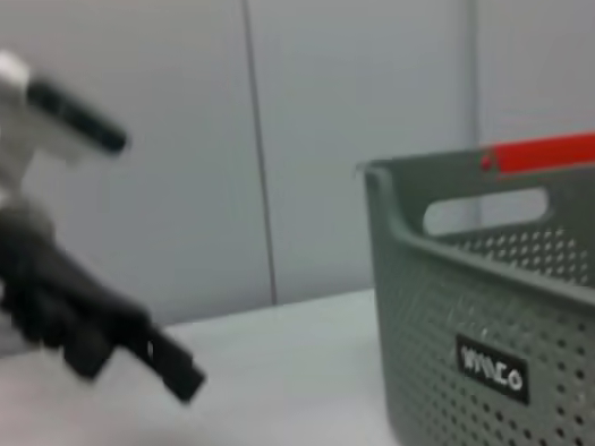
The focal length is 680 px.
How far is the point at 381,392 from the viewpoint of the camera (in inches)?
21.97

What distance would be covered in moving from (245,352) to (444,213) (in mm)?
358

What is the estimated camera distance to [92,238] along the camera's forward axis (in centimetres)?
78.2

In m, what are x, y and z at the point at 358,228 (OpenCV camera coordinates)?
(0.077, 0.006, 0.868)

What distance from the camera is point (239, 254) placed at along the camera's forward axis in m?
0.835

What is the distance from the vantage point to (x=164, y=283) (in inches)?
32.10

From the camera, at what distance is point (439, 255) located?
35.9 centimetres

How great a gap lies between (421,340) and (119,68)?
19.82 inches

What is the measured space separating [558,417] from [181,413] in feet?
1.084

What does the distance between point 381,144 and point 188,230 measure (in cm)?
26.0

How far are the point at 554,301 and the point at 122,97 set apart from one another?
1.938 ft

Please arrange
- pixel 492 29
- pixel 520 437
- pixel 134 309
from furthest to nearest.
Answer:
1. pixel 492 29
2. pixel 134 309
3. pixel 520 437

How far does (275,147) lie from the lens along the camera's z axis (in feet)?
2.703

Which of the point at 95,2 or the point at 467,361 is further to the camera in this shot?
the point at 95,2

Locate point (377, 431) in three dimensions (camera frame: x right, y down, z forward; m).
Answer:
(0.058, 0.151, 0.496)

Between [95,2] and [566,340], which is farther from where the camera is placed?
[95,2]

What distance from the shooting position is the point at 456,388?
0.375m

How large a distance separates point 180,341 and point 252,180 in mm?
218

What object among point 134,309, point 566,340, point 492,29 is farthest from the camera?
point 492,29

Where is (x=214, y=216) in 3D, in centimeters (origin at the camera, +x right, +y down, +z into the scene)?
(-9.9, -0.7, 81.9)

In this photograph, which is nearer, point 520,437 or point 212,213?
point 520,437

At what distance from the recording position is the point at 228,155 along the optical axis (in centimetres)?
81.1

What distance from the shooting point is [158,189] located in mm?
795
